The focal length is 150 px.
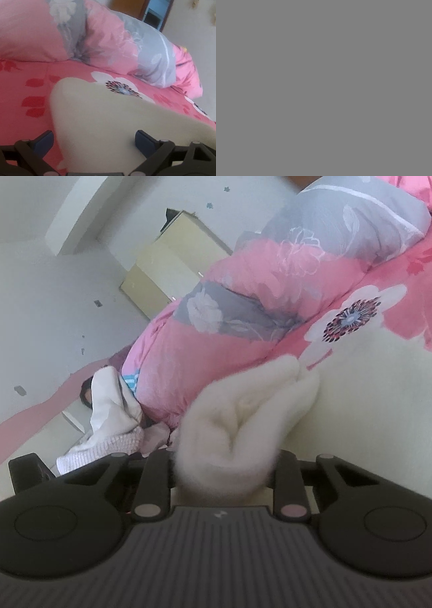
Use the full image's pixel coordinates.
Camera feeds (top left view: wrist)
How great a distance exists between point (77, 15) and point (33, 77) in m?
0.250

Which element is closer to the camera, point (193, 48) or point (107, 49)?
point (107, 49)

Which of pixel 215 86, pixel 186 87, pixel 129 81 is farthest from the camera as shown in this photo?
pixel 215 86

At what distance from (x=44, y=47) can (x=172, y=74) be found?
1.901 ft

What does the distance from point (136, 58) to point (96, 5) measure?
0.835 ft

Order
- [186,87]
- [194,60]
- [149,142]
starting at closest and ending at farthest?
[149,142]
[186,87]
[194,60]

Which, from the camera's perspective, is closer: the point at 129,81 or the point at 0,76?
the point at 0,76

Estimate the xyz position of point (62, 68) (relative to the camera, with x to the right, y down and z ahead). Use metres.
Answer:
(-0.149, -0.063, 0.461)

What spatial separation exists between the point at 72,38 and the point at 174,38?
5.875ft

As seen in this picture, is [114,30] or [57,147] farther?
[114,30]

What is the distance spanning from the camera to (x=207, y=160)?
6.9cm

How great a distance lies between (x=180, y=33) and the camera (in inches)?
68.59

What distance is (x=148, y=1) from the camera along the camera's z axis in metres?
2.497

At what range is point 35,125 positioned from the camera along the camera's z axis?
20.9cm

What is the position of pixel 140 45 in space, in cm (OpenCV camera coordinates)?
(12.7, -16.3, 54.6)

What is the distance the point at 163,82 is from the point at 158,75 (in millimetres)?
50

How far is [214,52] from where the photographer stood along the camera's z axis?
130.3cm

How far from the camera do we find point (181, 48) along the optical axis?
0.769 meters

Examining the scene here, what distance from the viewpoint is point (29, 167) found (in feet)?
0.197

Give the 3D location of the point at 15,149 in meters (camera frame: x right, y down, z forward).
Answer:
(-0.060, 0.039, 0.075)

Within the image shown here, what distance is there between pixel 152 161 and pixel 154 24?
2890 mm

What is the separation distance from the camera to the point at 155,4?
2474mm

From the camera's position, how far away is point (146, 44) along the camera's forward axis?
55.7 centimetres
